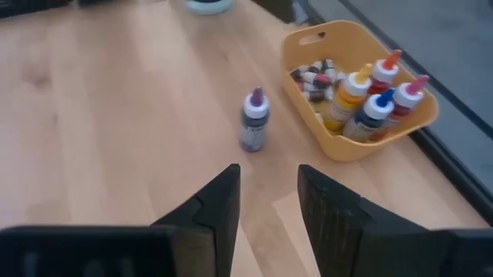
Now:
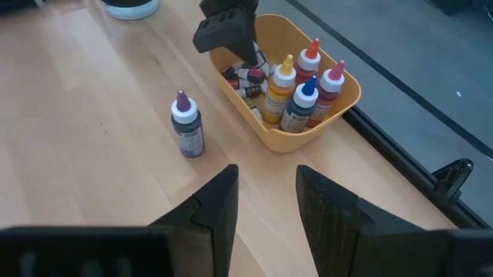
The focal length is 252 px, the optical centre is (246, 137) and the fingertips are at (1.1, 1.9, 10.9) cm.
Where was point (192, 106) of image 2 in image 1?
[265, 102]
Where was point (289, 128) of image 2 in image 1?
[353, 138]
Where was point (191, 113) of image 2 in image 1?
[262, 109]
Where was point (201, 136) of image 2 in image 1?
[264, 133]
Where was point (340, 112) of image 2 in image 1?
[413, 129]
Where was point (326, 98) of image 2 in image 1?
[398, 112]
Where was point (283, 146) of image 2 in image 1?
[343, 154]
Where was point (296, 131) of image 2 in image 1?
[362, 142]
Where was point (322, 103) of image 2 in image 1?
[392, 117]
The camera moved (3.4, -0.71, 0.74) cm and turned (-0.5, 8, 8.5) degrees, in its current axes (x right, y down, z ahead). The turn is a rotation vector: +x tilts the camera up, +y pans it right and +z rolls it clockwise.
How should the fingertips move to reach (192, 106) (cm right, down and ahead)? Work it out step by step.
Match in image 1: (265, 102)
Lens distortion: small
With the camera's turn undone = (265, 102) rotated by (0.5, -8, -8.5) degrees = (224, 100)
Parallax in x = 224 - 192 = 32 px
Pixels from centre = 224 - 246 = -22 px
Depth = (focal length * move right - pixels from centre * move ahead) / parallax = (252 * 3.4 - (-22) * 0.74) / 32 = (856.8 - (-16.28)) / 32 = 873.08 / 32 = 27.3 cm
Right of the camera = (x - centre x) * depth / focal length = (192 - 246) * 27.3 / 252 = -5.9 cm
Down from the camera = (y - centre y) * depth / focal length = (106 - 137) * 27.3 / 252 = -3.4 cm
Offset = (right, down, depth) - fingertips = (-5.9, -3.4, 27.3) - (1.1, 1.9, 10.9) = (-7.0, -5.3, 16.4) cm
Between the fingers? no
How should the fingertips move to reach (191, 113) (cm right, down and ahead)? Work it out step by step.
Match in image 1: (262, 109)
Lens distortion: small
With the camera's turn undone = (262, 109) rotated by (0.5, -8, -8.5) degrees = (222, 107)
Parallax in x = 222 - 191 = 31 px
Pixels from centre = 222 - 246 = -24 px
Depth = (focal length * move right - pixels from centre * move ahead) / parallax = (252 * 3.4 - (-24) * 0.74) / 31 = (856.8 - (-17.76)) / 31 = 874.56 / 31 = 28.2 cm
Right of the camera = (x - centre x) * depth / focal length = (191 - 246) * 28.2 / 252 = -6.2 cm
Down from the camera = (y - centre y) * depth / focal length = (113 - 137) * 28.2 / 252 = -2.7 cm
Offset = (right, down, depth) - fingertips = (-6.2, -2.7, 28.2) - (1.1, 1.9, 10.9) = (-7.3, -4.6, 17.3) cm
Between the fingers? no
